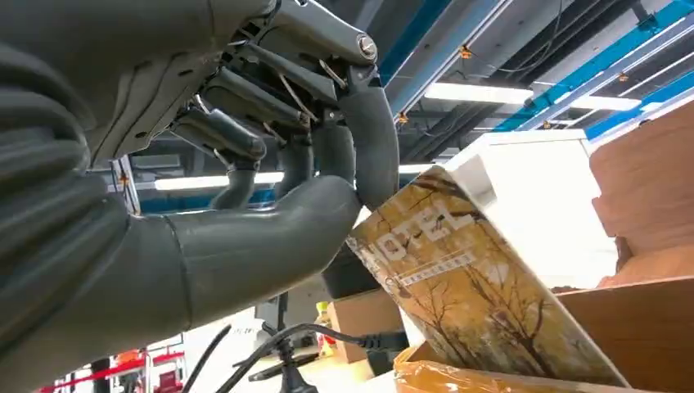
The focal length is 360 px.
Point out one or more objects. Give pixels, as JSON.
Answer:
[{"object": "yellow-brown card", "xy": [466, 304]}]

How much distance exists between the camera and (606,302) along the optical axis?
8.5 cm

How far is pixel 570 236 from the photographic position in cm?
41.9
